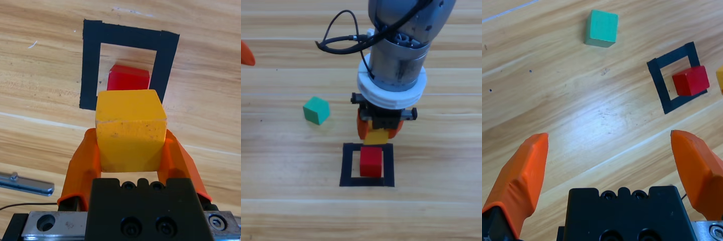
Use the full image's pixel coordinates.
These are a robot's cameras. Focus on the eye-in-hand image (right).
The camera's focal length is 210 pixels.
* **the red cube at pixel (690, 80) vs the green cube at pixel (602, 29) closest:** The green cube
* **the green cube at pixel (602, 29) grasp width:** 5.0 cm
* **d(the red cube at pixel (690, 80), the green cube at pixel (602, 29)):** 16.9 cm
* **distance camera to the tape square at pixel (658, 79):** 38.0 cm
